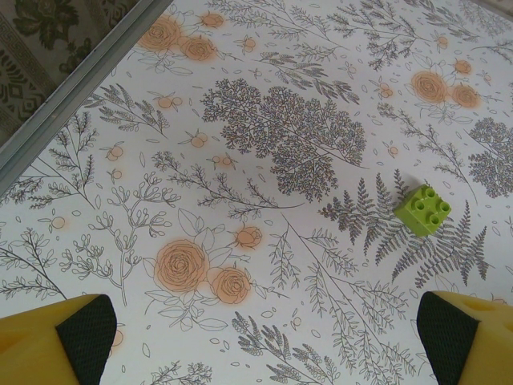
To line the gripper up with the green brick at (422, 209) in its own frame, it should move 0.136 m to the right and 0.055 m down.
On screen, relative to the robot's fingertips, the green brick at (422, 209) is higher.
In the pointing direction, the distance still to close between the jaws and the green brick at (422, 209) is 0.161 m.
